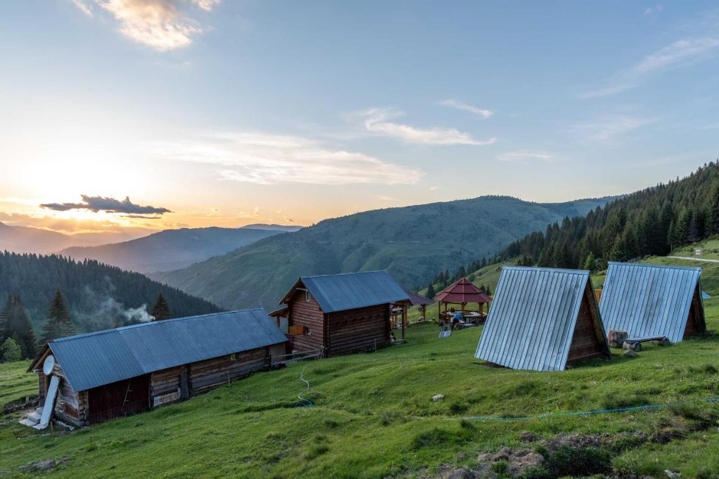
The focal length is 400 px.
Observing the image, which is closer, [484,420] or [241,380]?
[484,420]

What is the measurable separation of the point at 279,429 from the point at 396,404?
545 centimetres

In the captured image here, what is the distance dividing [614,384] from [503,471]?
24.0ft

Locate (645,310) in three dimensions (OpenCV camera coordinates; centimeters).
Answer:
(1789, 443, 2477)

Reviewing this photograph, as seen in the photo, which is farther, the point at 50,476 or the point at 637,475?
the point at 50,476

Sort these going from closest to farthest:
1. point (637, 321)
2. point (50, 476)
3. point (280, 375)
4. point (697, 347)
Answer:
point (50, 476) < point (697, 347) < point (637, 321) < point (280, 375)

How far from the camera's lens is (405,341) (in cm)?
4484

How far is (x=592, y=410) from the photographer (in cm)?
1261

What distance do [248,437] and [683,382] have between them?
16505 mm

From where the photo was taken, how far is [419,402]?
17719mm

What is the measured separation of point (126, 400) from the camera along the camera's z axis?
29031 millimetres

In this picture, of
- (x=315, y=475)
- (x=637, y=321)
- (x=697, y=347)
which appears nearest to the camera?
(x=315, y=475)

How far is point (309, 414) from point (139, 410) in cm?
1843

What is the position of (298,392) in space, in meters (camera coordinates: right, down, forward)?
(-3.84, 9.64, 24.94)

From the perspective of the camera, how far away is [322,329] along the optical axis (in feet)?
129

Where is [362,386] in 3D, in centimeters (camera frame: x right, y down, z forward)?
(14, 823, 2211)

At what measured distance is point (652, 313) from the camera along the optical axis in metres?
24.4

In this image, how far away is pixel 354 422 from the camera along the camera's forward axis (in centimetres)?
1666

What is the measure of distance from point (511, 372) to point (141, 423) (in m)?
22.8

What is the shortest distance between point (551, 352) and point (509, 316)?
3.16 metres

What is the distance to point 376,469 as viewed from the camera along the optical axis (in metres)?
11.2

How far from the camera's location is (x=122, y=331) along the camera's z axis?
31688 mm

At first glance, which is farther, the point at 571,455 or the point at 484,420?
the point at 484,420
